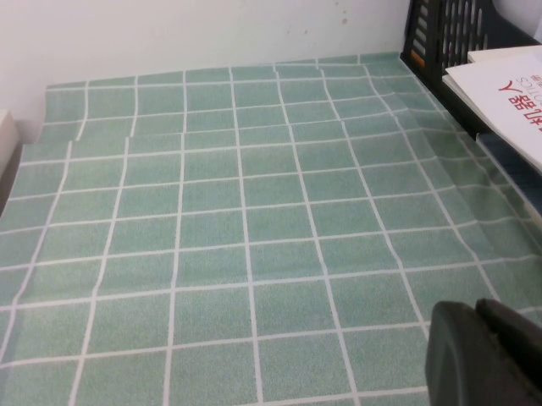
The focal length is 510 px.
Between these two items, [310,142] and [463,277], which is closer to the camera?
[463,277]

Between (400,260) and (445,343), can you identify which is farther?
(400,260)

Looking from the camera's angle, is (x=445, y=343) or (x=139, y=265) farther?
(x=139, y=265)

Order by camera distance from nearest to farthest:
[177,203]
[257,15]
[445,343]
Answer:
[445,343] < [177,203] < [257,15]

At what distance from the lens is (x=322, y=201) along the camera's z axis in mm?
413

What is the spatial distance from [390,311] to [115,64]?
0.428 metres

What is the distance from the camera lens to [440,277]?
34.4 cm

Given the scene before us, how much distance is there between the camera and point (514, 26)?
0.400m

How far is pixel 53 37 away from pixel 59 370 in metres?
0.392

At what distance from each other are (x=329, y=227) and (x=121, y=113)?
0.275m

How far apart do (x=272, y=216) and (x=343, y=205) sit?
0.057m

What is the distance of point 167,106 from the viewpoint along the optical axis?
0.548 meters

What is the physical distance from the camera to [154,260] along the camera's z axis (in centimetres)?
36.6

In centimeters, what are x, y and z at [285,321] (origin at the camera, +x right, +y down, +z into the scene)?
(0.8, 7.1, 32.0)

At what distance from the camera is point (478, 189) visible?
418 millimetres

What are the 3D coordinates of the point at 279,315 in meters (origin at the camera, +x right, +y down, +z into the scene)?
(0.004, 0.068, 0.323)

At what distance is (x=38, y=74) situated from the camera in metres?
0.576

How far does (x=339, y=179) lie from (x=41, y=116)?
1.241 ft

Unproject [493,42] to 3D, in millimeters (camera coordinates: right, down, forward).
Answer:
(182, -137, 430)

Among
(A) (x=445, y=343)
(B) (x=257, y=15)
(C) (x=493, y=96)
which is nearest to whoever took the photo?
(A) (x=445, y=343)

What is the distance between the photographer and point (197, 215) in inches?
15.94

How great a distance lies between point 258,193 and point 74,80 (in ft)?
0.979

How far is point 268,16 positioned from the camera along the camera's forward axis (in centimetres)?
57.9
